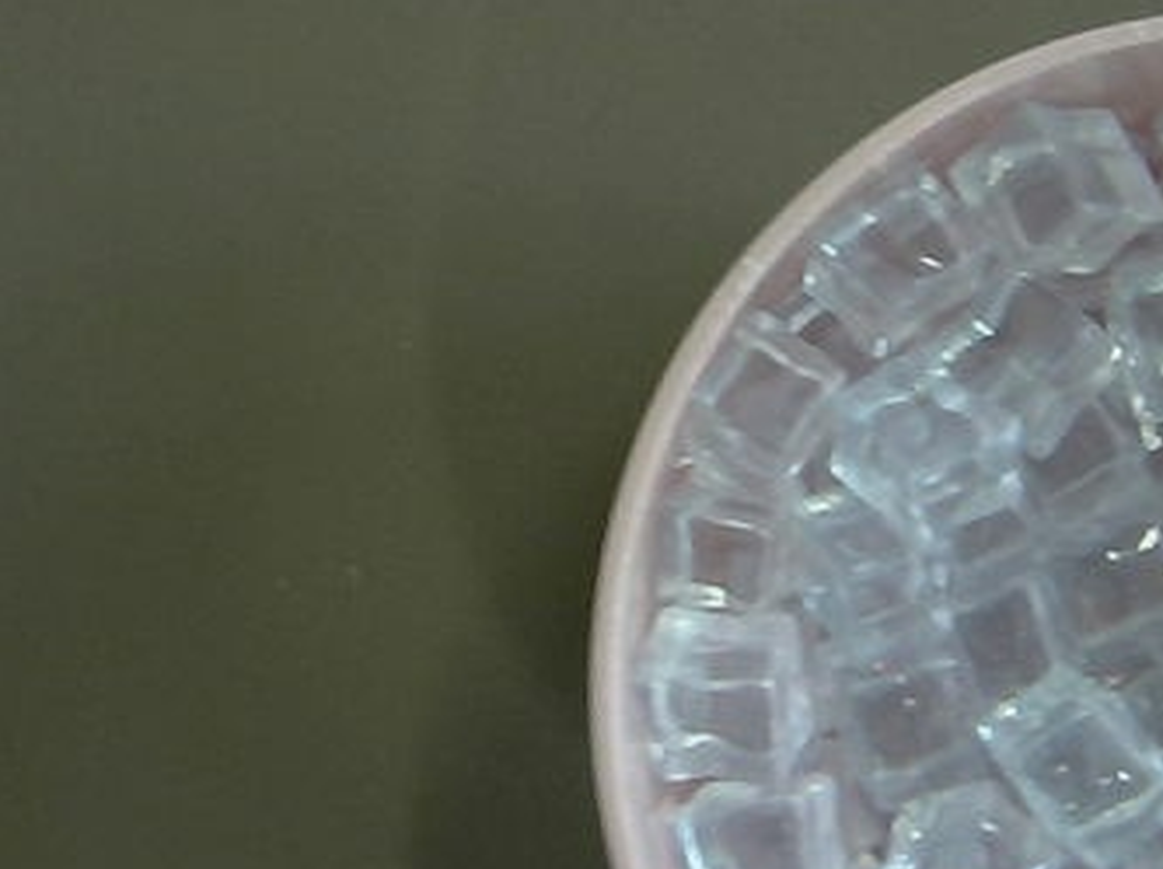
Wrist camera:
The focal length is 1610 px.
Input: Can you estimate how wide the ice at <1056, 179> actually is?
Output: 0.025 meters.
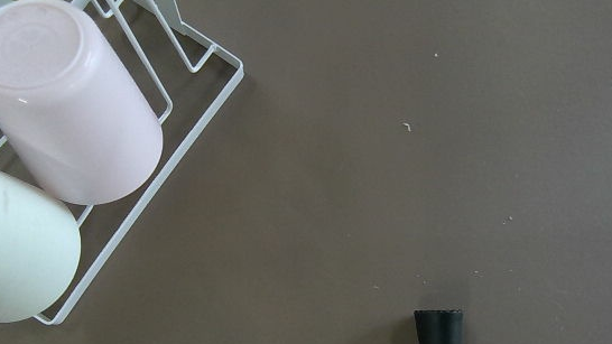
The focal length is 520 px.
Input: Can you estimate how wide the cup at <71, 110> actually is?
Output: 0.061 meters.
